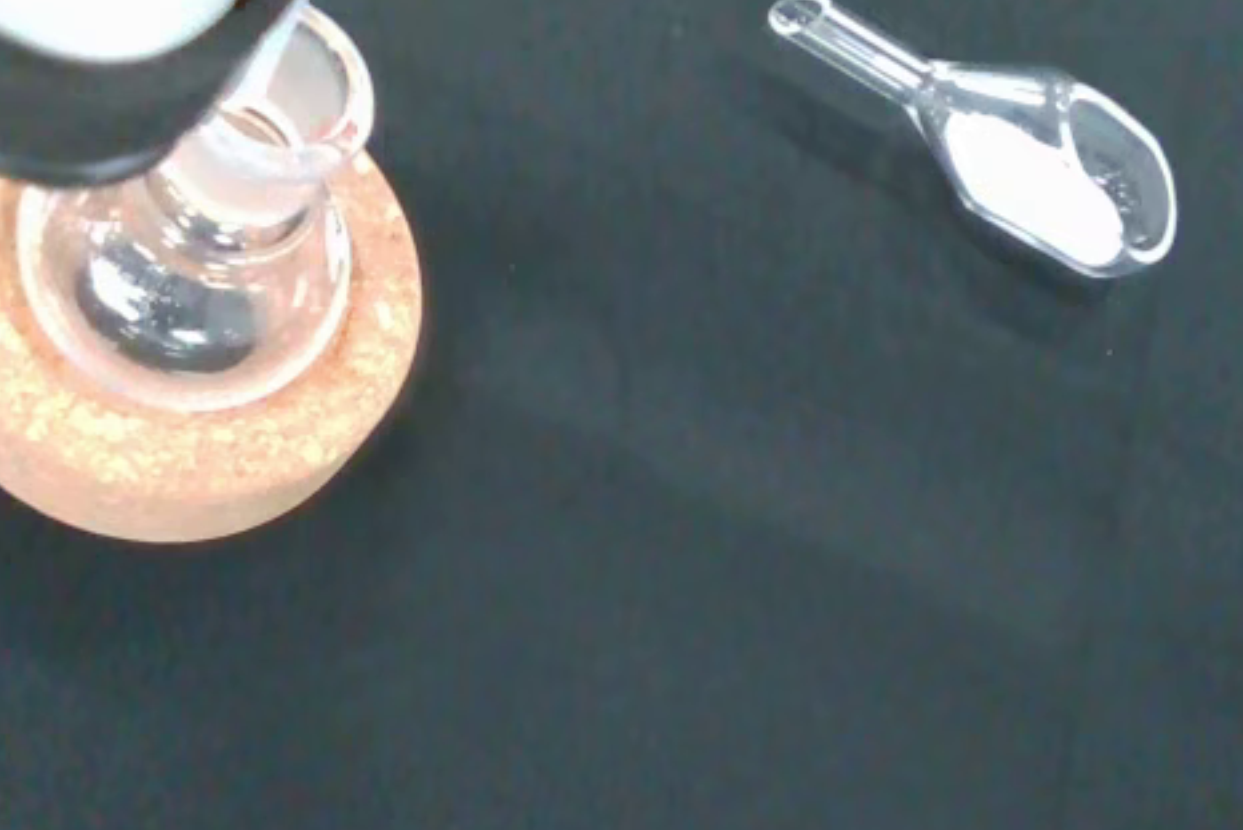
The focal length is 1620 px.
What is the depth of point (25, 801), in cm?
26.1
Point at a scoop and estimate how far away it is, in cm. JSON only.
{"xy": [1014, 140], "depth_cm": 37.0}
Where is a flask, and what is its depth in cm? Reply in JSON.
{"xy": [185, 257], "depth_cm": 24.4}
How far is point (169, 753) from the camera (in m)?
0.272
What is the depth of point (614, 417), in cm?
32.2
